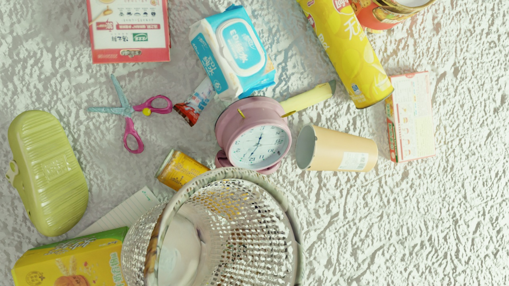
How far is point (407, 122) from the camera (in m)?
0.643
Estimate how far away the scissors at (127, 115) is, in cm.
58.0
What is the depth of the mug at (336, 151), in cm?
61.6
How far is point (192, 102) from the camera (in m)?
0.577
